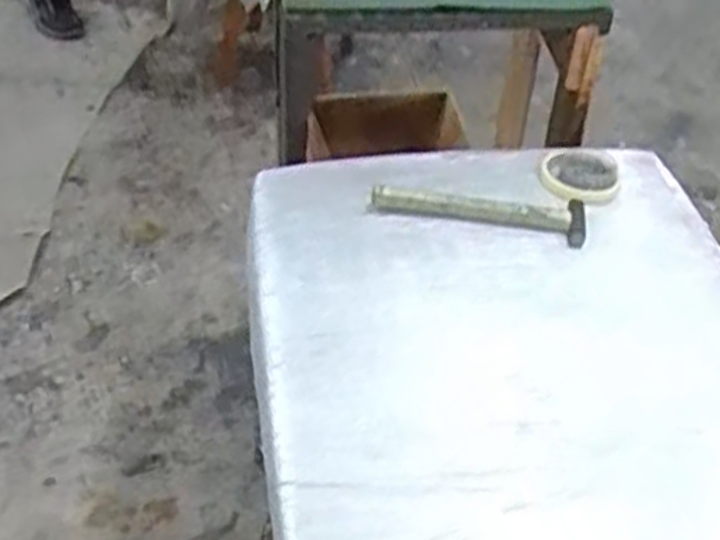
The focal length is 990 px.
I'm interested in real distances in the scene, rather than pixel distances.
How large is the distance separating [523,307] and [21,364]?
115.9cm

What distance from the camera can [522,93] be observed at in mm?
1576

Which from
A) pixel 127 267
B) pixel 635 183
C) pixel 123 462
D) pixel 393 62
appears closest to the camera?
pixel 635 183

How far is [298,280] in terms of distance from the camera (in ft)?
3.31

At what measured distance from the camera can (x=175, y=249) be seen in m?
2.02

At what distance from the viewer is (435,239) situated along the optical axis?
1065 mm

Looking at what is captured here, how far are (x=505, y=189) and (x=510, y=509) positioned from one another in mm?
415

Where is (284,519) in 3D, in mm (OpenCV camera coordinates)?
(-64, 210, 830)

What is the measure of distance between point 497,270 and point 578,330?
0.356 ft

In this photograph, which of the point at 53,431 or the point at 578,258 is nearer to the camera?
the point at 578,258

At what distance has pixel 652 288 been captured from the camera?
103.2 cm

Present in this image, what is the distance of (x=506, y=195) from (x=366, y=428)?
0.34 metres

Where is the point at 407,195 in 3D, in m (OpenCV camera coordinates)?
(0.053, -0.083, 1.093)

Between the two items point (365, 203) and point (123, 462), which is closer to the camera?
point (365, 203)

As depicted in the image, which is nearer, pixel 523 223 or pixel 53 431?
pixel 523 223

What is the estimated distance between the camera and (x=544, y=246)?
1.06 m

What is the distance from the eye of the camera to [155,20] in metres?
2.52

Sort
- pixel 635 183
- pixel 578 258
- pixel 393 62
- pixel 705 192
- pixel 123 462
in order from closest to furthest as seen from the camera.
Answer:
pixel 578 258 → pixel 635 183 → pixel 123 462 → pixel 705 192 → pixel 393 62

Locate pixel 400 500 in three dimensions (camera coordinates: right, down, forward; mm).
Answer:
(35, 197, 843)

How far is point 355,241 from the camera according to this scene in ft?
3.45

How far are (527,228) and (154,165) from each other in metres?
1.40

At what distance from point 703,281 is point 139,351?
1.14 m

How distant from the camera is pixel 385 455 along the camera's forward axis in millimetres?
883
